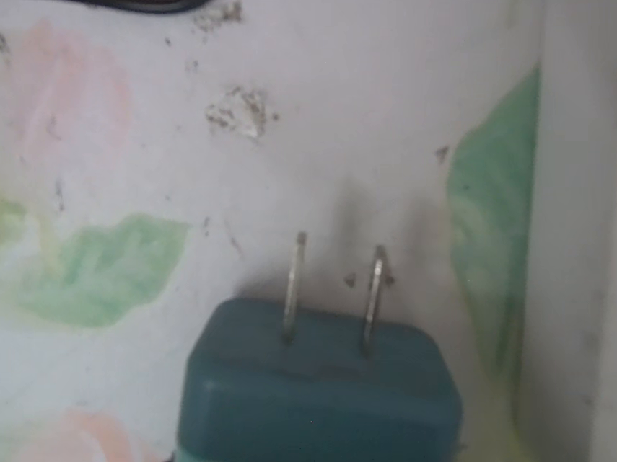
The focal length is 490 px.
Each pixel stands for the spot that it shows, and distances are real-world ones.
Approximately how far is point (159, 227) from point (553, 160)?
70mm

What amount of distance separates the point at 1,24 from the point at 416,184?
0.081 meters

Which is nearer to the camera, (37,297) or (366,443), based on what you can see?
(366,443)

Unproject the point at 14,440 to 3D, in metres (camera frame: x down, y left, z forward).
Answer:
(0.042, 0.064, 0.106)

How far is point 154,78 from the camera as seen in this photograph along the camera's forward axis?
3.42 inches

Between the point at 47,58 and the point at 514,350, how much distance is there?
0.101 metres

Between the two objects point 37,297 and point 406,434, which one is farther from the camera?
point 37,297

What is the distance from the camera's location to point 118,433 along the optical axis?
0.340 feet

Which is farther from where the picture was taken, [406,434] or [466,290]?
[466,290]

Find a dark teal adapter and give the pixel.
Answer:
[315, 416]

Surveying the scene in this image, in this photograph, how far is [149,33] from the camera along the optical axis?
0.085 m

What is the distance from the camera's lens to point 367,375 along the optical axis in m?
0.074

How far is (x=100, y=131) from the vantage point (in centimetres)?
9.0

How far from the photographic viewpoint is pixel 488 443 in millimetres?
98

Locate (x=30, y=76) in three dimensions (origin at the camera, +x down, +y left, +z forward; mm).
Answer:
(-27, 52, 88)

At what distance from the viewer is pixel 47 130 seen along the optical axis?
9.0 centimetres

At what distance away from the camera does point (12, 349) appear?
0.101 m

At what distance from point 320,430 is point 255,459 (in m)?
0.010
